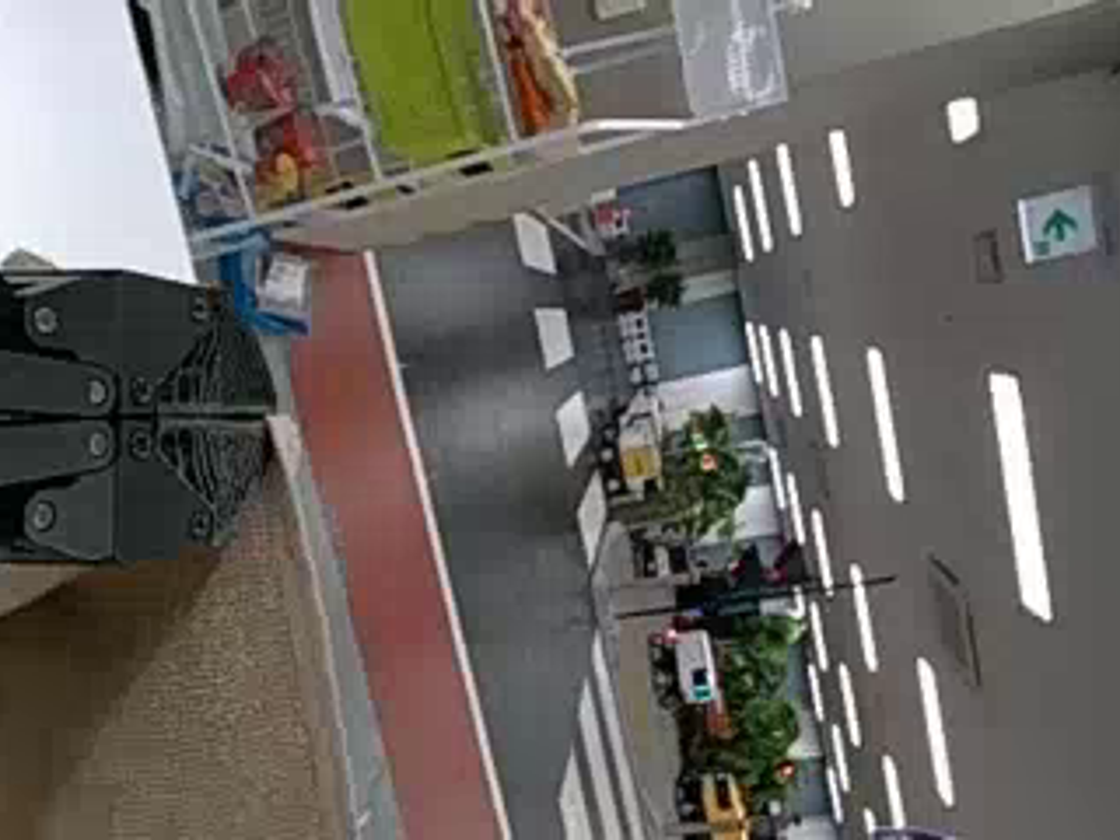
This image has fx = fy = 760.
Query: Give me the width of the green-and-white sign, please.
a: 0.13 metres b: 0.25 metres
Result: b: 0.25 metres
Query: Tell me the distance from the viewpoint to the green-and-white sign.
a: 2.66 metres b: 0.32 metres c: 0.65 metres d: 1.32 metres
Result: a: 2.66 metres
